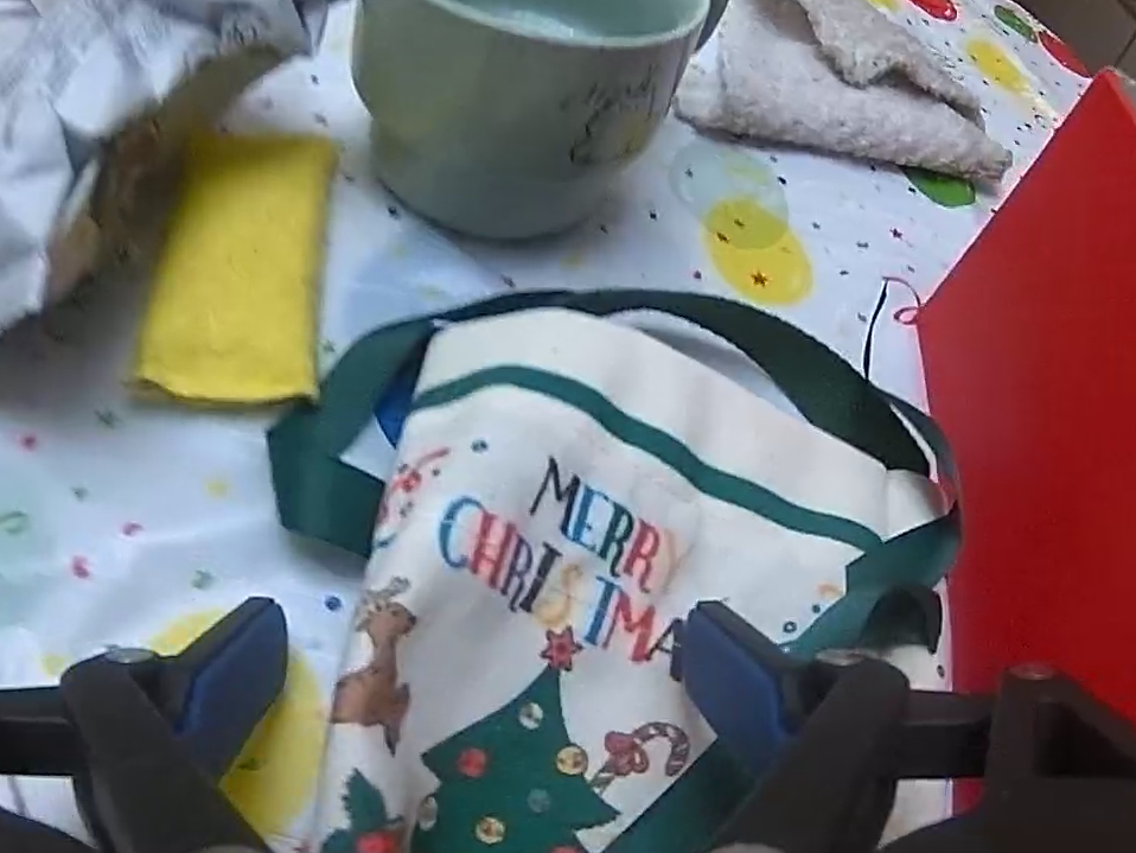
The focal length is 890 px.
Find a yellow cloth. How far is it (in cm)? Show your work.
Position in the image: (238, 266)
Endpoints: (155, 262), (321, 277)
Span in the image = √((321 - 155)² + (277 - 262)²) = 167 px
Actual span ≈ 4.0 cm
Distance = focal length · actual span / span in the image = 890 · 4.0 / 167 = 21.3 cm
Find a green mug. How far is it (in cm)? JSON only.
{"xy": [523, 52], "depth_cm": 18.0}
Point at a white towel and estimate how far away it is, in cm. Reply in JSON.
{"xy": [831, 76], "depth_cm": 31.1}
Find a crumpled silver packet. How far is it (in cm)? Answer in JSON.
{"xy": [96, 135], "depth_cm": 15.0}
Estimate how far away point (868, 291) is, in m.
0.268
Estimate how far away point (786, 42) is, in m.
0.327
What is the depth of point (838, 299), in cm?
26.1
